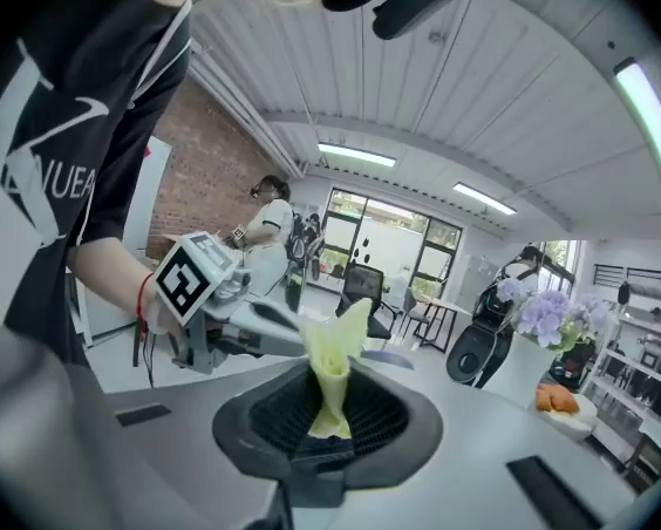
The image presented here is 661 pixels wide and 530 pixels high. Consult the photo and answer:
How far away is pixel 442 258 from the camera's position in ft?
13.48

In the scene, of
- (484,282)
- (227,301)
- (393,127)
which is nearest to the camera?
(227,301)

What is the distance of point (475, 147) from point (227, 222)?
152.48 inches

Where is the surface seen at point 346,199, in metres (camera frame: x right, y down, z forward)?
(0.393, -1.623, 4.250)

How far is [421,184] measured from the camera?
10.922 ft

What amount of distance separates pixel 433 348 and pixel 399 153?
3.30 meters

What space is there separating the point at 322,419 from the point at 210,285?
0.476 feet

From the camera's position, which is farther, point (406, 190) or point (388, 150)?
point (406, 190)

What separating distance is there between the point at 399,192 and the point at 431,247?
1614mm

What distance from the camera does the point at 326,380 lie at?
88 millimetres

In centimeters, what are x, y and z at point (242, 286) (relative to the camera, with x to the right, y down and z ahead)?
(-10.9, 2.6, 20.4)

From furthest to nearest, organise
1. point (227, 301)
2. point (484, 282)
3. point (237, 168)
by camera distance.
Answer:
point (484, 282) → point (237, 168) → point (227, 301)

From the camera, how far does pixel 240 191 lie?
2797 millimetres

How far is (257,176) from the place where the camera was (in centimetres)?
308.9

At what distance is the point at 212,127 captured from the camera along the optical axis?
1.72 metres

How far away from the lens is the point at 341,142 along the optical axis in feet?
9.15

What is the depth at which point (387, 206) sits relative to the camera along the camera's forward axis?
4129mm

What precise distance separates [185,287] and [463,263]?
15.380 feet

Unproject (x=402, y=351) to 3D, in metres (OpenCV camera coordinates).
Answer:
(1.011, 1.206, 2.220)

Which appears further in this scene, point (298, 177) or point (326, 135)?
point (298, 177)

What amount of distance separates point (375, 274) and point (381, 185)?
276.1cm

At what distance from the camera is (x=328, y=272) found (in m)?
4.44

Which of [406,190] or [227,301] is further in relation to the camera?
[406,190]
